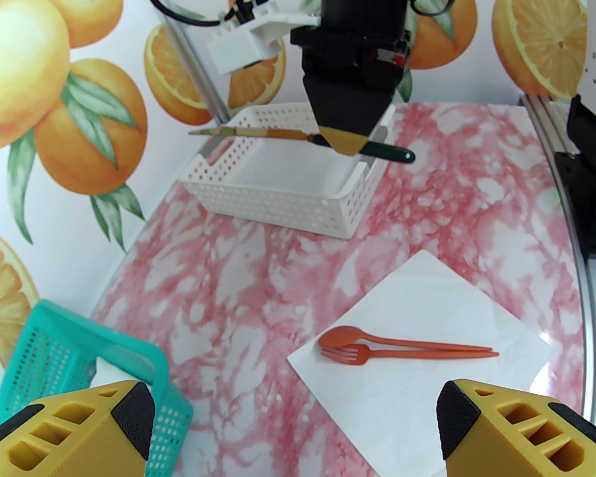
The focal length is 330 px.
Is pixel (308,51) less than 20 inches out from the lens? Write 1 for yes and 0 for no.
1

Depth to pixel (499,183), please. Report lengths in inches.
15.3 inches

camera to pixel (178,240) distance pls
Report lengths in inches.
20.9 inches

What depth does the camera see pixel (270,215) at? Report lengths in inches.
17.7 inches

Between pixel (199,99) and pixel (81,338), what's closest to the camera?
Pixel (81,338)

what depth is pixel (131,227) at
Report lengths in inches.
23.6 inches

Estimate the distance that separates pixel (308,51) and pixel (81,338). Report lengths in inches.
17.3 inches

